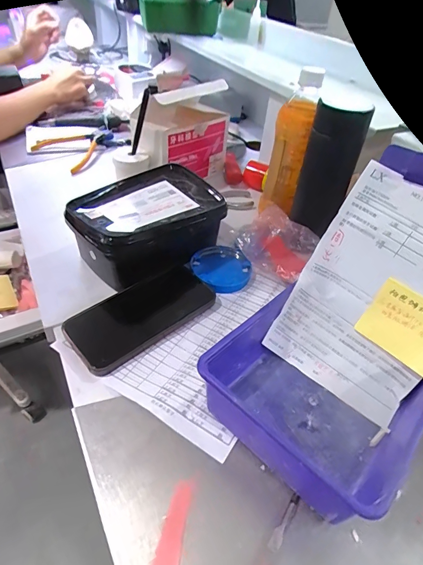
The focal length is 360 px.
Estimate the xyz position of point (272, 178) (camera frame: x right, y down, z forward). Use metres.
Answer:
(0.090, -0.154, 0.531)

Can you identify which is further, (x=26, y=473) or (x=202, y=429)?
(x=26, y=473)

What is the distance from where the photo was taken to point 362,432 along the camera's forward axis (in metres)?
0.32

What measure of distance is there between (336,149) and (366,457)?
32.4 centimetres

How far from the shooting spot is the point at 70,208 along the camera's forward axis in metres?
0.43

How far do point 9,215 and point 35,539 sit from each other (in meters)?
0.83

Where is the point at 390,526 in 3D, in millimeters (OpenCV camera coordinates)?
(135, 183, 275)

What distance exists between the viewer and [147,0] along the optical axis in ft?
2.50

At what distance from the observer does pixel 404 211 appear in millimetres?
317

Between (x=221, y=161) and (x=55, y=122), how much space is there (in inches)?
15.08

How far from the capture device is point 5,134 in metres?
0.73

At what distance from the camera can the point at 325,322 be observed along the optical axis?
0.37 meters

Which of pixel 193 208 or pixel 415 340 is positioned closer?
pixel 415 340

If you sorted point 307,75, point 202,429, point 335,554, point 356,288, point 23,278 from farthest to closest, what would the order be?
point 23,278
point 307,75
point 356,288
point 202,429
point 335,554

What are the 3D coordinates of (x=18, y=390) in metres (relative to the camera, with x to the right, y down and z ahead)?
(-0.618, 0.344, 1.167)

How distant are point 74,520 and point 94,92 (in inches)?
44.55

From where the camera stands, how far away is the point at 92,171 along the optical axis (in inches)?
26.04

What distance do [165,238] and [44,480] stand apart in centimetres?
98.3

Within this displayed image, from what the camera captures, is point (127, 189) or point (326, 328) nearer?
point (326, 328)

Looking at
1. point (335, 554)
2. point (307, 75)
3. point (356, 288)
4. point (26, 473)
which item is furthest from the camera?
point (26, 473)

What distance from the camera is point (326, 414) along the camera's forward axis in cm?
33.2

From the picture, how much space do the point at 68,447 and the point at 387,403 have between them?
1.06 metres

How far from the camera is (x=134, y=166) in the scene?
0.55 m
